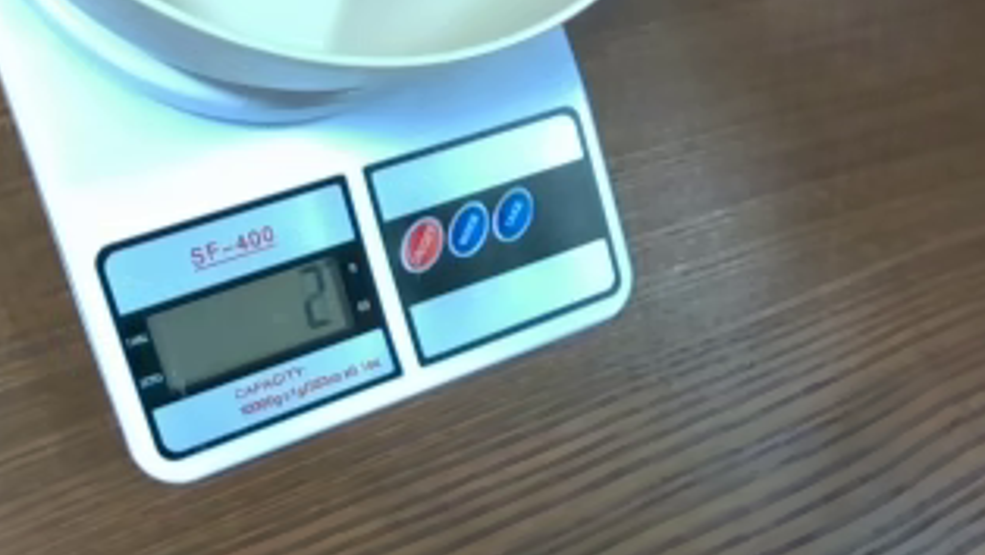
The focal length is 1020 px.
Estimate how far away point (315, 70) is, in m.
0.185
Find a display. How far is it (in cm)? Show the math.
Position in the image: (255, 321)
Opposite edges: (157, 357), (343, 289)
Span in pixels = √((343 - 157)² + (357 - 289)²) = 198 px
True span ≈ 5.1 cm
Distance from the camera = focal length × true span / span in pixels = 1020 × 5.1 / 198 = 26.3 cm
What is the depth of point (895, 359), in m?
0.342
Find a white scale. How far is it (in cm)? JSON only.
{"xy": [318, 261], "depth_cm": 26.3}
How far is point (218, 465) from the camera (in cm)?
25.7
